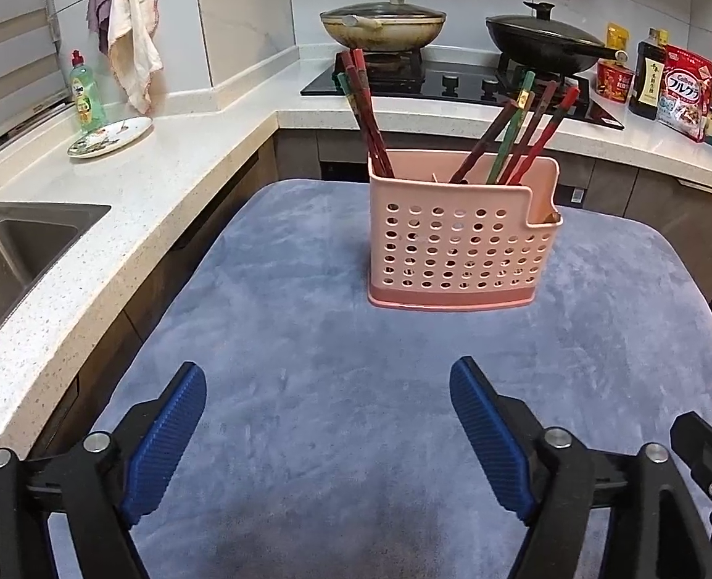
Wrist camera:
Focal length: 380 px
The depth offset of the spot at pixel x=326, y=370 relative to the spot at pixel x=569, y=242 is -13 cm.
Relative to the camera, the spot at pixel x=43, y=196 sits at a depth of 49 cm.
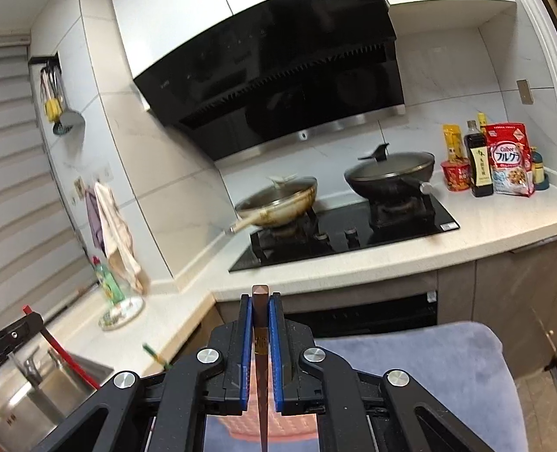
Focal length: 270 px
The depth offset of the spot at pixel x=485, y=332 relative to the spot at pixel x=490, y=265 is -18 cm.
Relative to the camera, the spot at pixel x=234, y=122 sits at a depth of 104 cm.
